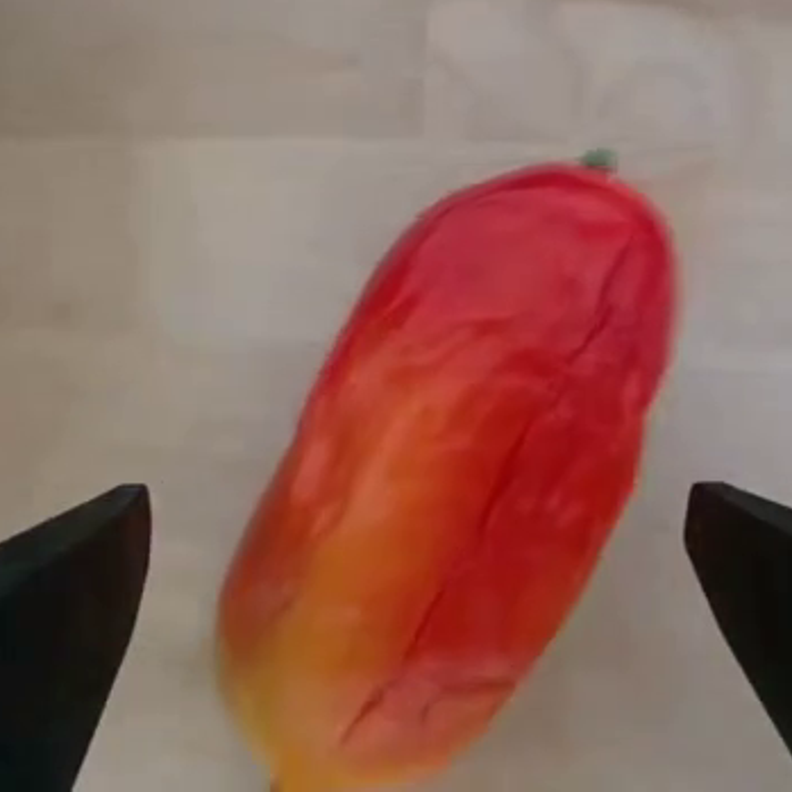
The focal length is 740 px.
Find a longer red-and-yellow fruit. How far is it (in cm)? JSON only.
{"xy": [445, 498], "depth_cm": 11.2}
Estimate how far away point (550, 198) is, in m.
0.115
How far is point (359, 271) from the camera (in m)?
0.169
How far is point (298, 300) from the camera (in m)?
0.170
